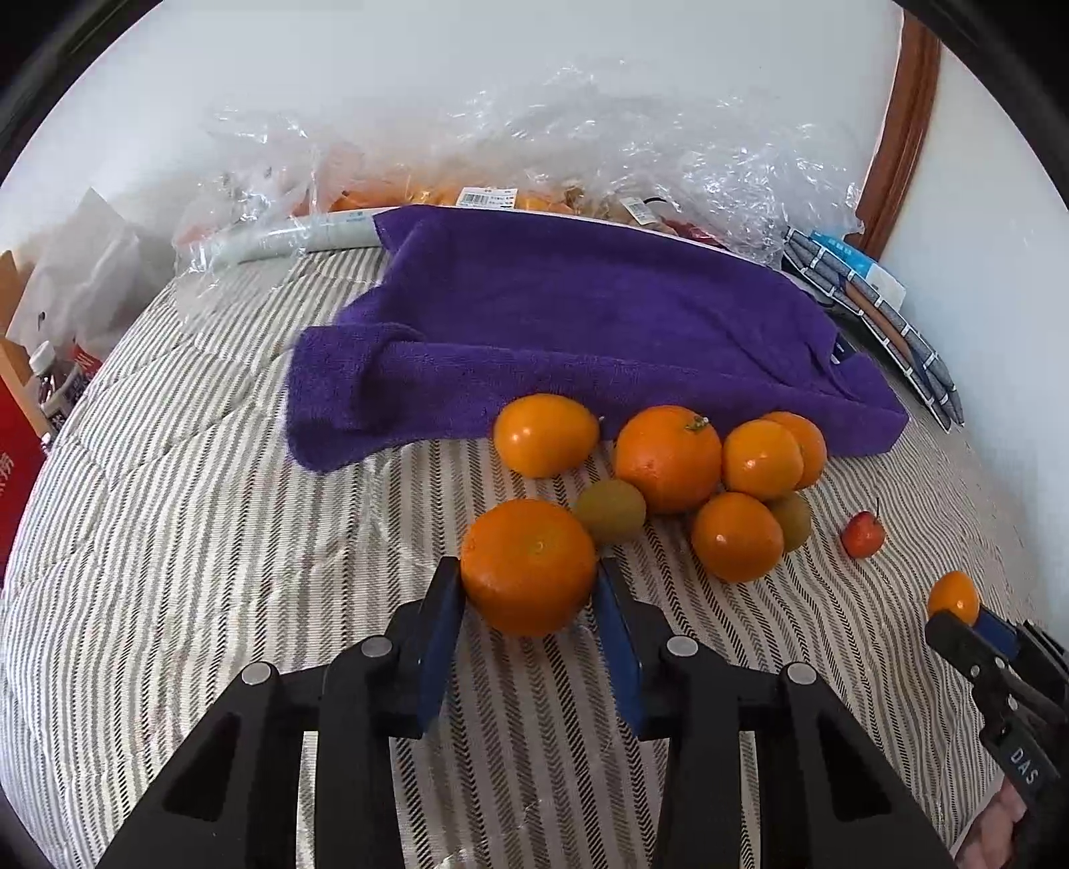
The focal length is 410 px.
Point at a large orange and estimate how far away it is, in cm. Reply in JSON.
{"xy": [528, 559], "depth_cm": 10.6}
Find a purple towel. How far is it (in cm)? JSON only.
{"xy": [492, 309], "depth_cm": 22.9}
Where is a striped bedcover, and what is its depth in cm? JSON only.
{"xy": [180, 553], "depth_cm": 11.1}
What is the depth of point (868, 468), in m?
0.197
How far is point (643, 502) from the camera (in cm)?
13.6
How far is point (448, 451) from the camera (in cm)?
16.2
